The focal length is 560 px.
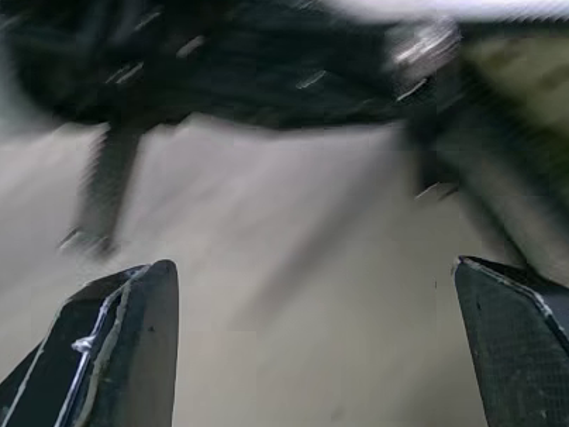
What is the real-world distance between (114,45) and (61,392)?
9.6 centimetres

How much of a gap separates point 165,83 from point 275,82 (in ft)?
0.092

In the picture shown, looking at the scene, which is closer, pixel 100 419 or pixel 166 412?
pixel 100 419

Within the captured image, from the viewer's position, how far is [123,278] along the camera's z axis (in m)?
0.083

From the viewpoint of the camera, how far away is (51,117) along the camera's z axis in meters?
0.150

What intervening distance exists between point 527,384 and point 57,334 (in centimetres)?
6.3

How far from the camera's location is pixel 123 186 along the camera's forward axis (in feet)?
0.529

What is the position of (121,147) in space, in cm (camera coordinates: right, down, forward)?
(-4.7, -1.9, 15.8)

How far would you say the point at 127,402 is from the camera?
0.063 meters

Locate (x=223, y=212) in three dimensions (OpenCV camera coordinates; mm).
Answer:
(-24, 0, 218)

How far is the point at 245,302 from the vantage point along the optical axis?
0.639 ft

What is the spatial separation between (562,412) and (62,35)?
123 mm

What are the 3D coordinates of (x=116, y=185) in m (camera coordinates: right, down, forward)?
(-0.049, -0.008, 0.159)

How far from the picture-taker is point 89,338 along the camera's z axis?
0.223 ft

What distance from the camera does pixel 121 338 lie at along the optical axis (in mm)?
69

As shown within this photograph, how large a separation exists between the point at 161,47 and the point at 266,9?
1.10 inches

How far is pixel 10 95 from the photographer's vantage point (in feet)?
0.465

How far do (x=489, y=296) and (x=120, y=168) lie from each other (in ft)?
0.358

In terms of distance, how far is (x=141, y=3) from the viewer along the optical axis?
0.133m
